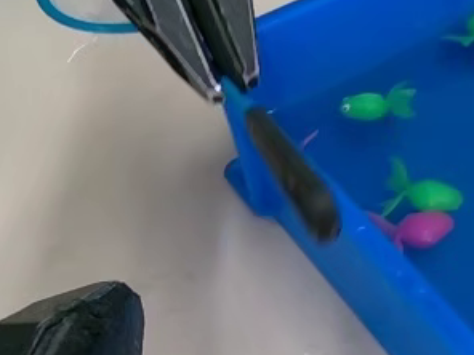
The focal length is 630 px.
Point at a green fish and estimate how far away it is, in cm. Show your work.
Position in the image: (429, 195)
Edge pixels: (387, 186), (462, 197)
Span in the image = sqrt((462 - 387)**2 + (197 - 186)**2) = 76 px
Real span ~ 3.3 cm
Distance = focal length * real span / span in the image = 630 * 3.3 / 76 = 27.4 cm
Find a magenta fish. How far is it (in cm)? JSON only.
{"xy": [423, 227], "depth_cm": 25.5}
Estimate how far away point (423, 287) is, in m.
0.188
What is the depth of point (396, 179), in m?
0.278
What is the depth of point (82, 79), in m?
0.375
